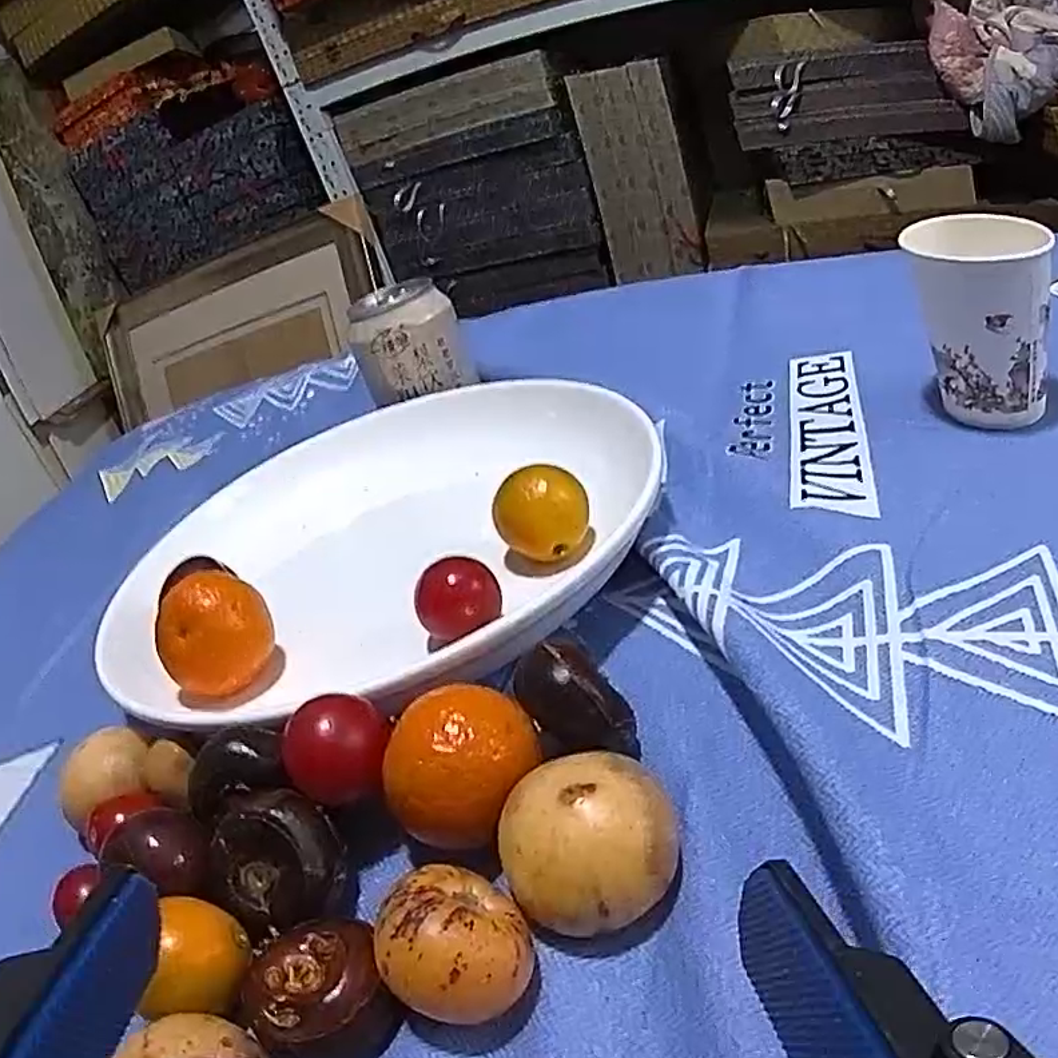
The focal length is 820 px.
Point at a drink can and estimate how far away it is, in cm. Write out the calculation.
Position in the image: (404, 345)
Edges: (357, 360), (459, 324)
Span in the image = √((459 − 357)² + (360 − 324)²) = 108 px
Actual span ≈ 6.2 cm
Distance = focal length × actual span / span in the image = 820 × 6.2 / 108 = 47.1 cm
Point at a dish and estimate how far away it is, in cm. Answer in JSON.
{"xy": [314, 516], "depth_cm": 43.0}
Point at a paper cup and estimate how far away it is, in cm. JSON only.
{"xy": [979, 318], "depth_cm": 26.6}
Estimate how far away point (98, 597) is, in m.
0.473
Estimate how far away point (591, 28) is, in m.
1.064
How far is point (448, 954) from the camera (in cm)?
17.0
